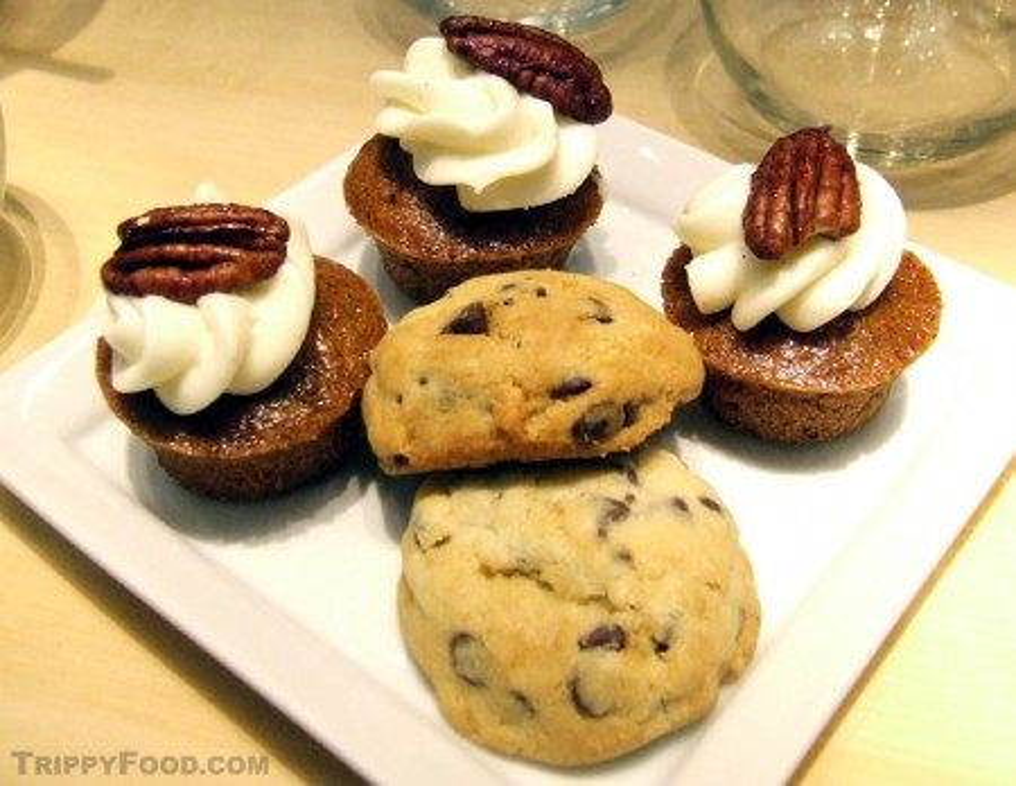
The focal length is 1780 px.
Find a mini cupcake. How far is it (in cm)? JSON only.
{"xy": [800, 292], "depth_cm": 29.0}
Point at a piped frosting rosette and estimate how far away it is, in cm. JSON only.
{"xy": [482, 132], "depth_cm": 30.4}
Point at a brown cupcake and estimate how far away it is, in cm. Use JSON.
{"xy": [274, 414], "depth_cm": 28.7}
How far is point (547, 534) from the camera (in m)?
0.264
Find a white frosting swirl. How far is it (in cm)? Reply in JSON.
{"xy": [795, 274], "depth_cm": 28.7}
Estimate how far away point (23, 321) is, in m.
0.343
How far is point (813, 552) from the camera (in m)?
0.289
